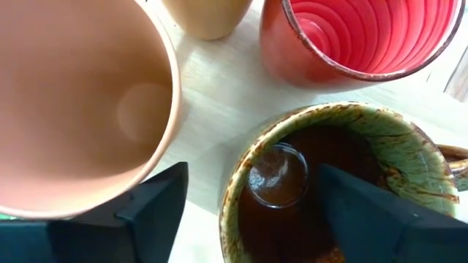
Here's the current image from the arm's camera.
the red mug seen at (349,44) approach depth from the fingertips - 0.097 m
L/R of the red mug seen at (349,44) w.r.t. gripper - right
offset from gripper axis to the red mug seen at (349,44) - right 0.077 m, then up 0.058 m
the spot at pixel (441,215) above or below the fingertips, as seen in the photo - below
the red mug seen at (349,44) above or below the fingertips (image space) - above
